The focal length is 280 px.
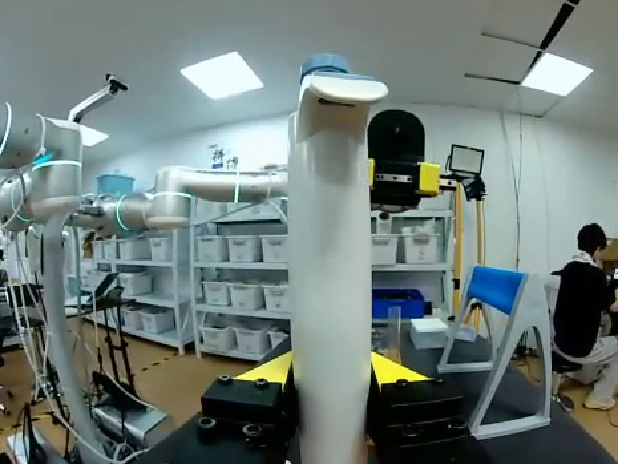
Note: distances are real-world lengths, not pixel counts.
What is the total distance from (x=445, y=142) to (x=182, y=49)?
8.549 ft

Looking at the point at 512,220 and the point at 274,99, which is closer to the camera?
the point at 512,220

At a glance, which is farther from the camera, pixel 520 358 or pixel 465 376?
pixel 520 358

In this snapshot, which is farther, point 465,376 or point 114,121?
point 114,121

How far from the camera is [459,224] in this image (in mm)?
1849

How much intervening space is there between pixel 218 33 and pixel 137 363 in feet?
9.562

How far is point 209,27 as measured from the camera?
1.556 m

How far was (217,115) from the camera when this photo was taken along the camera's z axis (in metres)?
3.016

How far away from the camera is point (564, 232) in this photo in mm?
2102

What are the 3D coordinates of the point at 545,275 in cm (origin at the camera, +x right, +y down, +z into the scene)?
(245.9, 41.1, 213.2)

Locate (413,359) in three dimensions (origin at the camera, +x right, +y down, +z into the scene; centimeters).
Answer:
(28.6, 35.0, 67.7)

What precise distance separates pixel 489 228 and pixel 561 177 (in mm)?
1212

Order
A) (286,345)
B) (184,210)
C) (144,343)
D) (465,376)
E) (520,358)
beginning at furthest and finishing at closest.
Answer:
(144,343), (520,358), (286,345), (184,210), (465,376)

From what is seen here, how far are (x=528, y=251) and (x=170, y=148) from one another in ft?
14.794

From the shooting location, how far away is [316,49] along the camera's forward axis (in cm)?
192.1

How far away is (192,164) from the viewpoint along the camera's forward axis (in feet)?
10.766

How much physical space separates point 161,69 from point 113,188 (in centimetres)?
185.9

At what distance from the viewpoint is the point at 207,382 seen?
195.7 centimetres

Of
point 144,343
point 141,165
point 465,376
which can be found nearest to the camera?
point 465,376

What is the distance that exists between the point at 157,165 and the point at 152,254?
148.5 cm

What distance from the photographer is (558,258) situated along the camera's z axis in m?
2.100

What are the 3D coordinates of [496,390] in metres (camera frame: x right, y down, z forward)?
(0.391, 0.330, 0.422)

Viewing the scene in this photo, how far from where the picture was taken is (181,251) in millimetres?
2858
